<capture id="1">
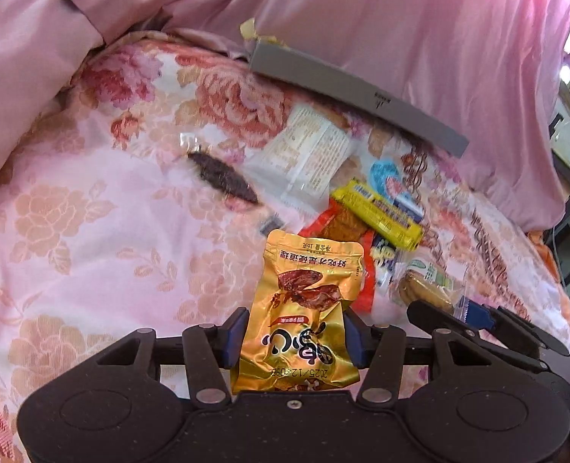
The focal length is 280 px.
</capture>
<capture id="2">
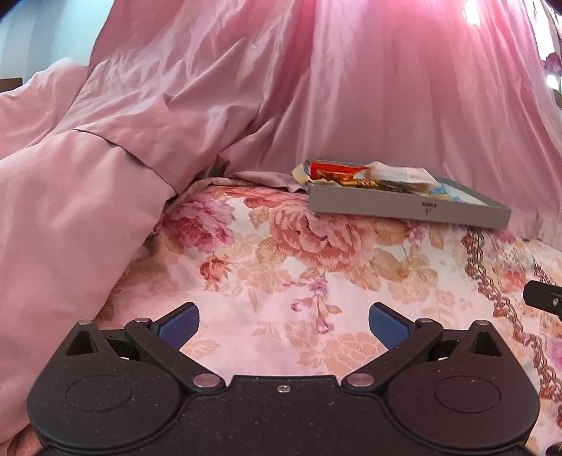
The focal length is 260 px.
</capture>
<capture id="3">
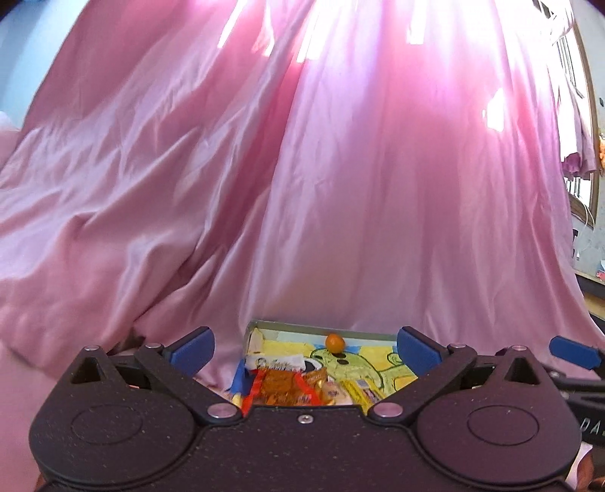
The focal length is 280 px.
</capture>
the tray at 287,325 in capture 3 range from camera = 18 inches
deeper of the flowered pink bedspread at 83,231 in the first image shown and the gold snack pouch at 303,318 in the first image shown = The flowered pink bedspread
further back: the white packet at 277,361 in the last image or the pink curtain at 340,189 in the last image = The pink curtain
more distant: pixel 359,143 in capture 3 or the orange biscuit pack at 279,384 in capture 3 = Pixel 359,143 in capture 3
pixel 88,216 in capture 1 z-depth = 7 inches
